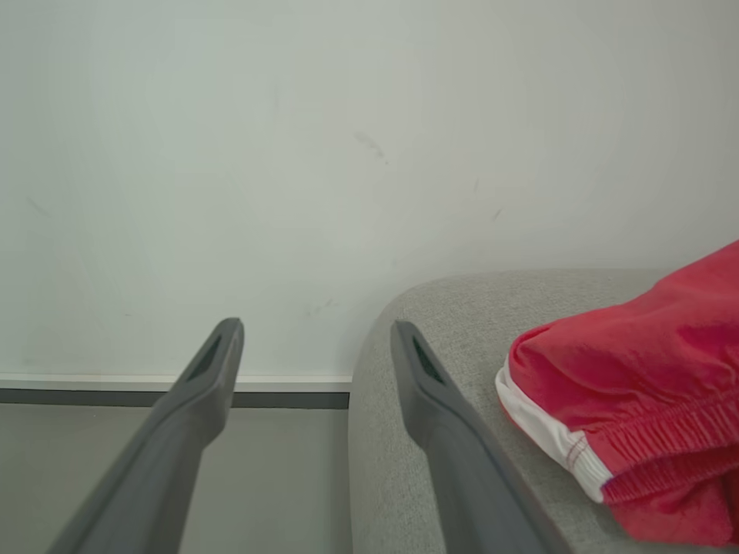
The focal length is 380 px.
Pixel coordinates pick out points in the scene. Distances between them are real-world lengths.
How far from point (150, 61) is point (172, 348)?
15.49 inches

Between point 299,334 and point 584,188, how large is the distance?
421mm

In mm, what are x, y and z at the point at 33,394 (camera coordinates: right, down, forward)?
(-598, 207, 569)

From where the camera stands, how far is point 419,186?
471 millimetres

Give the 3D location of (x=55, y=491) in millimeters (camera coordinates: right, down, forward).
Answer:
(-450, 307, 450)

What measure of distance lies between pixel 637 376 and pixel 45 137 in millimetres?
571

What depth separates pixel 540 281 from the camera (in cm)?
34.3

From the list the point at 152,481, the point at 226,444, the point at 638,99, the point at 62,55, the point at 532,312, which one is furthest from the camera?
the point at 226,444

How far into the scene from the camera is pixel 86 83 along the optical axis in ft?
1.23

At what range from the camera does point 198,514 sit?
1.498 ft

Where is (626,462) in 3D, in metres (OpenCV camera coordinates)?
(0.096, 0.070, 0.145)

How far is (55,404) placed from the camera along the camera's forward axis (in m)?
0.57

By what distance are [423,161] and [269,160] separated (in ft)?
0.59

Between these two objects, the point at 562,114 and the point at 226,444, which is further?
the point at 226,444

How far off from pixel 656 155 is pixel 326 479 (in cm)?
59.3

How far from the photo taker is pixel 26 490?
44.3 cm

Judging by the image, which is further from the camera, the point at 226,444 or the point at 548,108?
the point at 226,444

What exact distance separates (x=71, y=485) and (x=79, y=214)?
1.281ft

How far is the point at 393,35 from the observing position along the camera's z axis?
15.55 inches

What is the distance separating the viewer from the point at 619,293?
31.3 cm

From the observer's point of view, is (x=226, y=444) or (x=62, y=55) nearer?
(x=62, y=55)

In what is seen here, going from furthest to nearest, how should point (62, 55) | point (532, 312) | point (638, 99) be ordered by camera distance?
point (638, 99)
point (62, 55)
point (532, 312)

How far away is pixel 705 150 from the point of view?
1.572 feet
